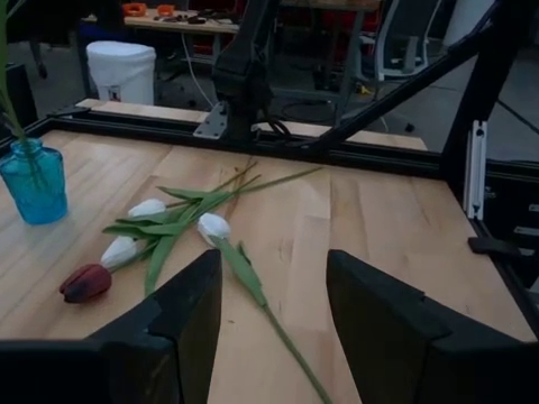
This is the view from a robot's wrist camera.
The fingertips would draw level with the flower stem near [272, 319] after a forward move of 20.0 cm.
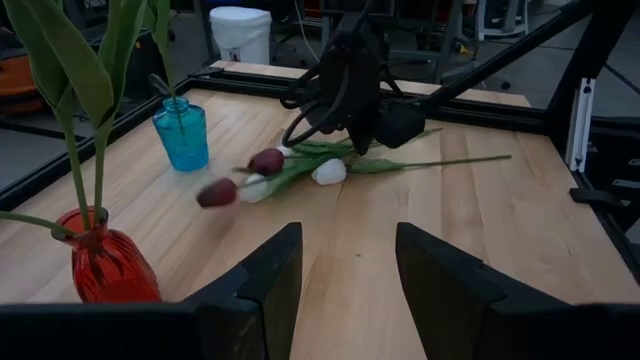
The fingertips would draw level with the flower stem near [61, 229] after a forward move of 11.9 cm.
